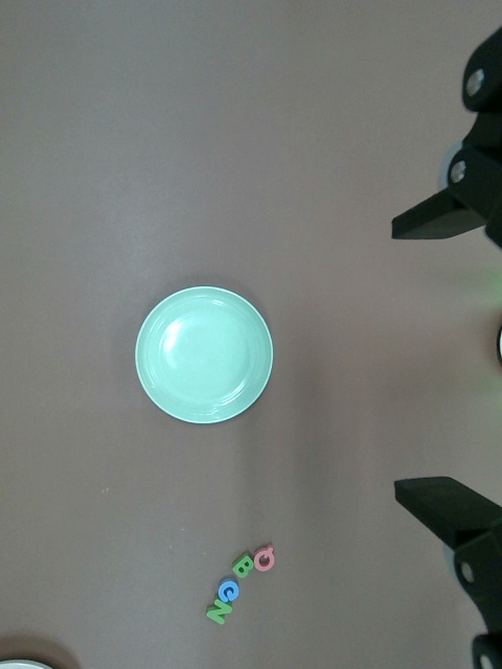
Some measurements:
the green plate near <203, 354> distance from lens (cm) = 60.6
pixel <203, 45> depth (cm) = 60.2
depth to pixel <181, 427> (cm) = 60.4
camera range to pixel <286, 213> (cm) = 62.7
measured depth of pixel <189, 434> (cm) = 60.7
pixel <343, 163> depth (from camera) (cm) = 64.3
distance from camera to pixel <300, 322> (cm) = 63.4
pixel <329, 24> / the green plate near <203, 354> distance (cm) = 55.8
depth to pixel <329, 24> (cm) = 63.6
